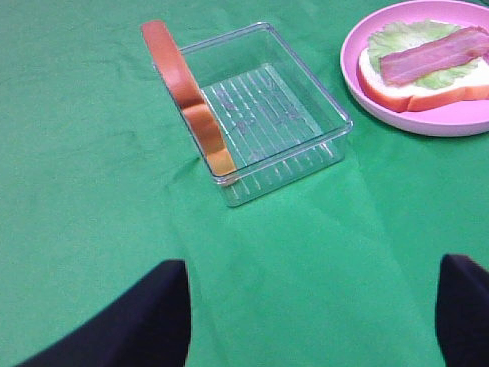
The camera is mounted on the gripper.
Suppose a robot drags the bacon at column 403, row 68 a little to the left. Relative to the image, is that away from the centre or toward the centre?
Toward the centre.

Which way should the wrist camera pan, left or right, to push the sandwich at column 425, row 64 out of the image soonest?
Left.

Would the sandwich at column 425, row 64 be cut away before the middle if you cropped the photo bit by bit from its right side?
Yes.

Once the photo is flipped left to right, which side of the frame holds the lettuce at column 398, row 36, left or right?
Left.

